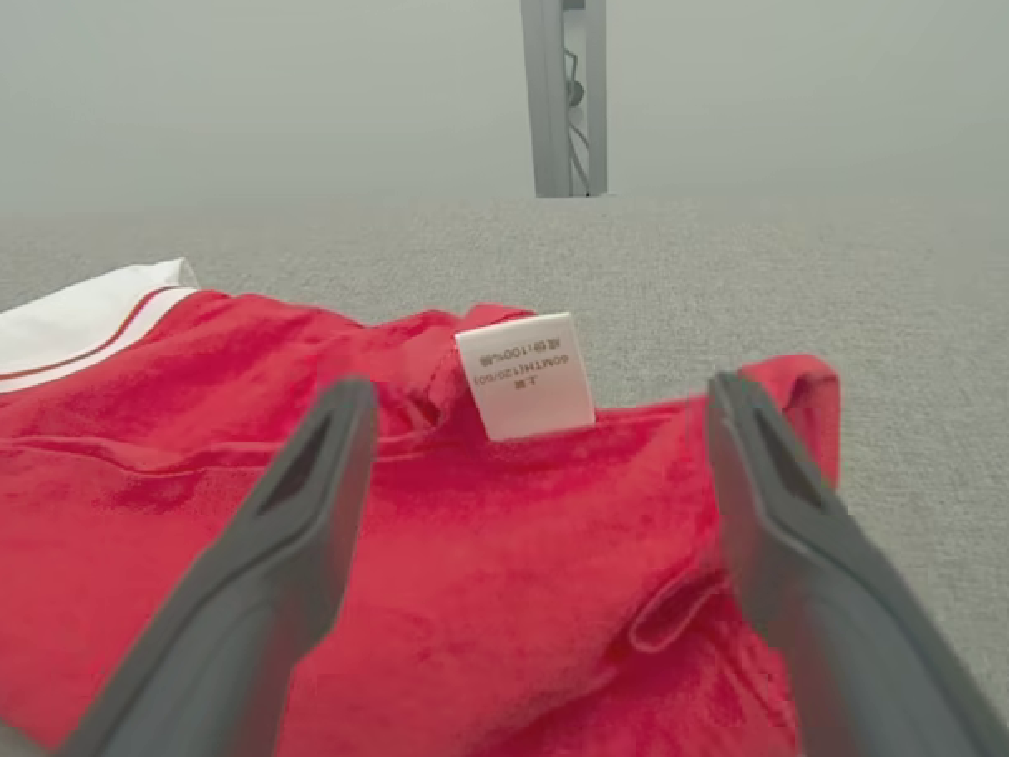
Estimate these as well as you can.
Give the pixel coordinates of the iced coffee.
I'd need a view that shows the iced coffee, and this one doesn't.
Give a pixel on a small white care label, and its distance along the optical axis in cm.
[525, 377], 18 cm
